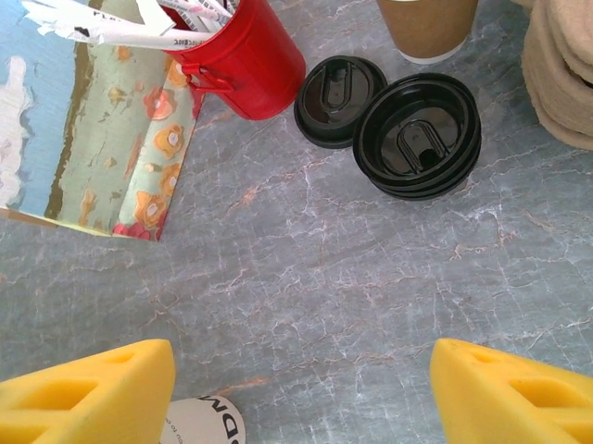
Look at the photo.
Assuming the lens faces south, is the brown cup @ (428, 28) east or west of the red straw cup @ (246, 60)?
West

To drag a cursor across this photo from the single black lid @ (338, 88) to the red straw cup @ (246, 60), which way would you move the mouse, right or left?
Left

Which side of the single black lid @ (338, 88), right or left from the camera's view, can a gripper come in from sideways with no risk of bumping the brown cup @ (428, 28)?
Left

